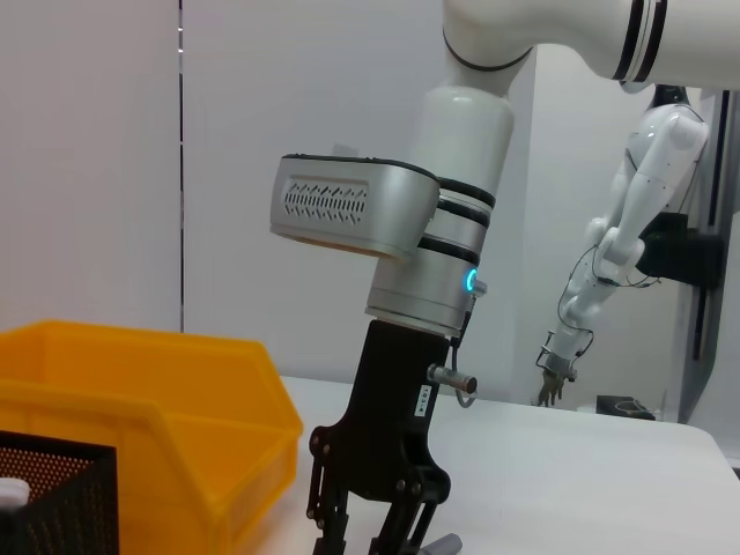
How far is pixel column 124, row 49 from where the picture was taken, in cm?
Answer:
79.8 cm.
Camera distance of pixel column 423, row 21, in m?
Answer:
0.755 m.
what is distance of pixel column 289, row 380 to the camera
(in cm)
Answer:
82.4 cm.
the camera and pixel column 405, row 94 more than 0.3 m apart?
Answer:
Yes.
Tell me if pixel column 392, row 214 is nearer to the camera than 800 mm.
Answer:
Yes.
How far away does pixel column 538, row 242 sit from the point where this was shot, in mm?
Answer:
2489 mm.
